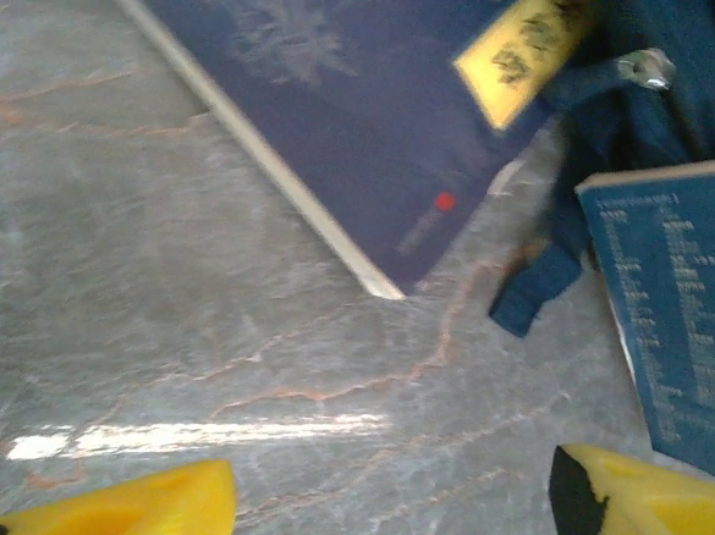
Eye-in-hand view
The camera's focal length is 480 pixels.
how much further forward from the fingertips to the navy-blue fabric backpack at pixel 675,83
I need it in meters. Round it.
0.12 meters.

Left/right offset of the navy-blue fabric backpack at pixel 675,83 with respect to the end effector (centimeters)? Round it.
It comes to 10 centimeters to the right.

